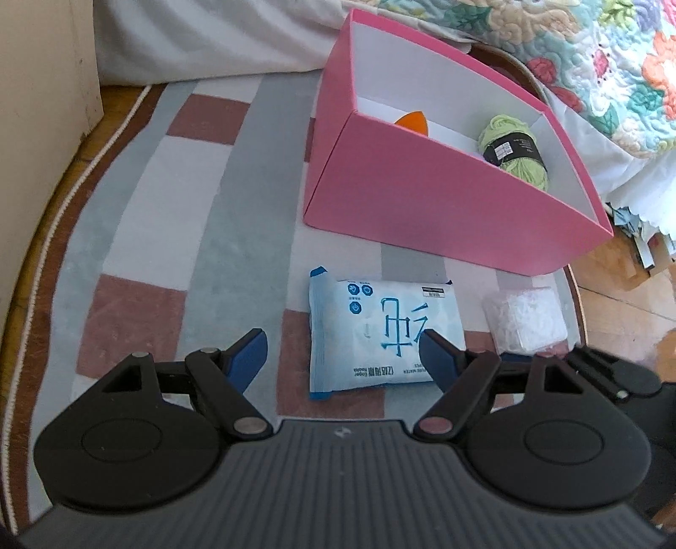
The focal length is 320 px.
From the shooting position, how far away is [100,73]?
21.2 centimetres

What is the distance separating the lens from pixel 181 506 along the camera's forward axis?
3.6cm

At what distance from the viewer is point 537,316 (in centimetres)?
24.7

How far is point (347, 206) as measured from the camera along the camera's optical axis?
0.690ft

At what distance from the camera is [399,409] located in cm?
19.3

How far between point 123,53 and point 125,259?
220 millimetres

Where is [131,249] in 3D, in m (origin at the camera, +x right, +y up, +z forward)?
(-0.141, 0.007, 0.178)

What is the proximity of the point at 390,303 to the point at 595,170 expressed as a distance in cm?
43.8

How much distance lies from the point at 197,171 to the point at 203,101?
98mm

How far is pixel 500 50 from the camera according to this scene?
0.302 meters

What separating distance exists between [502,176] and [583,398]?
153 mm

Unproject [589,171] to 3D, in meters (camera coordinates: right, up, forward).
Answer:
(0.396, 0.140, 0.368)

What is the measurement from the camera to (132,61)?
21.8 cm

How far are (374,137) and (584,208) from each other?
10.51 inches

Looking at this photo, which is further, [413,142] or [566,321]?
[566,321]

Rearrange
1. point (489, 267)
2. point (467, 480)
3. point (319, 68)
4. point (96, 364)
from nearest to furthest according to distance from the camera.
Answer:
point (467, 480) < point (96, 364) < point (489, 267) < point (319, 68)

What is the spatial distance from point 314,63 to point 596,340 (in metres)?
0.519

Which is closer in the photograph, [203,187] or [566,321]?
[203,187]

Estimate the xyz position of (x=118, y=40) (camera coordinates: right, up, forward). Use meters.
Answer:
(-0.216, 0.214, 0.190)

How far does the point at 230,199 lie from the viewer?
223 mm

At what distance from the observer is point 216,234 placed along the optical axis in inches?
8.12

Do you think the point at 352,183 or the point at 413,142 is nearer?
the point at 413,142

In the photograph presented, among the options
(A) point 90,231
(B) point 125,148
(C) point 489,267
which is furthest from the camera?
(C) point 489,267
